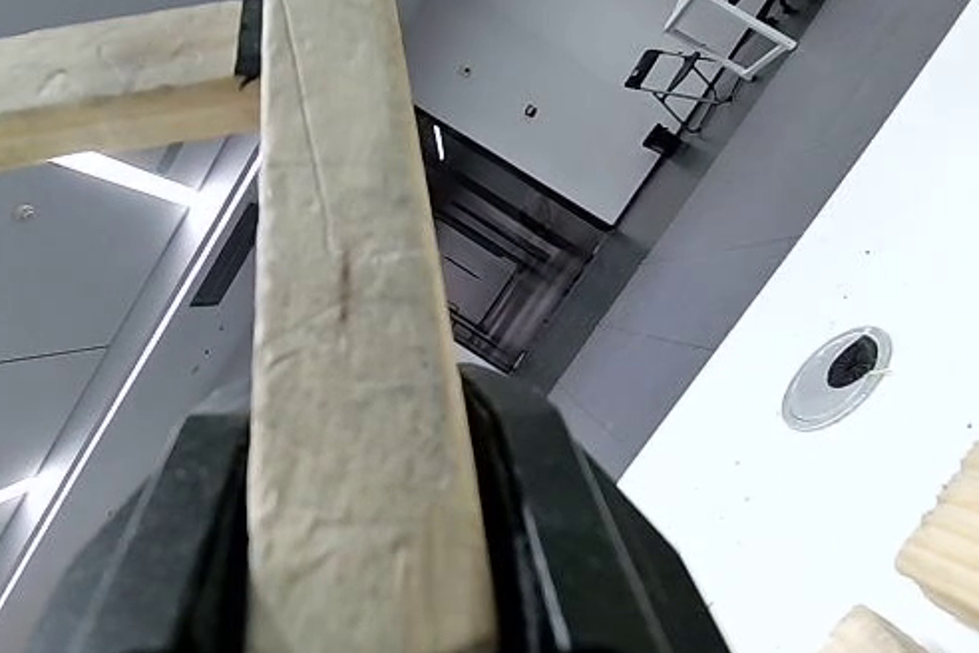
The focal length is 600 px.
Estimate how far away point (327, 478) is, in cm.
6.1
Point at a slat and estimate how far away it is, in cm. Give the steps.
Pixel: (371, 606)
Edge pixels: (254, 345), (449, 347)
Size in the image = √((449 − 254)² + (347 − 345)²) = 195 px
Real size ≈ 2.1 cm
Depth = focal length × real size ÷ size in the image = 600 × 2.1 ÷ 195 = 6.5 cm
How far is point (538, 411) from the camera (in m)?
0.068
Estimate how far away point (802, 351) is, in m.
0.384
